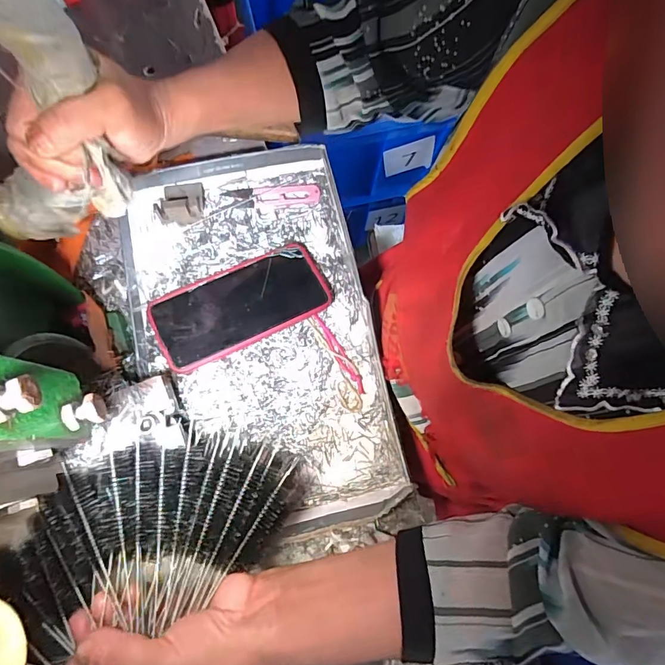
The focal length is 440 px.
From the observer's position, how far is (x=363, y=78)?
1.124 ft

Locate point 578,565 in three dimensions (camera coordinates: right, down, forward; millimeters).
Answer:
(146, 138, 259)

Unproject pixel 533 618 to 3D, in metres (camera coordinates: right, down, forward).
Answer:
(0.120, 0.171, 0.261)

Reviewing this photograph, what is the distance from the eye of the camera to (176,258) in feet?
1.447

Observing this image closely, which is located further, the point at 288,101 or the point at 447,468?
the point at 447,468

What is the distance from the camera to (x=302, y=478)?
0.394 meters

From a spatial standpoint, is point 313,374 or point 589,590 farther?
point 313,374

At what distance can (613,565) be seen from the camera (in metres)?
0.236

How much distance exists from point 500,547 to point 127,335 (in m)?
0.365

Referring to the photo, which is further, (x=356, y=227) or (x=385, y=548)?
(x=356, y=227)

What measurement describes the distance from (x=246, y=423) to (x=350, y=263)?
188 mm

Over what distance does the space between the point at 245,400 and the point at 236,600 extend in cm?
16.7

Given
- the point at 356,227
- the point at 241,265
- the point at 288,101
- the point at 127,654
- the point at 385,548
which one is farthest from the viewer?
the point at 356,227

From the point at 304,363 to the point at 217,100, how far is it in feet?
0.756

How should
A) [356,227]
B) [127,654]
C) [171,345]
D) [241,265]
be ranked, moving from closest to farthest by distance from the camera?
[127,654] → [171,345] → [241,265] → [356,227]

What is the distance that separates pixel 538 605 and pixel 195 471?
233 millimetres

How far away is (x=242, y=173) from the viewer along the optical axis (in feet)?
1.503

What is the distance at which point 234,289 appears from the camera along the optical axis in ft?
1.365

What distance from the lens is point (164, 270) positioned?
1.438ft

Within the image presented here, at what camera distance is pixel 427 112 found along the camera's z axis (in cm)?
36.6

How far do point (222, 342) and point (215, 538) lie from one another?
16.9cm

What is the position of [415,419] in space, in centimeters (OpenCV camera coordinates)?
(7.5, 7.8, 39.2)

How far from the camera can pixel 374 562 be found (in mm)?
289
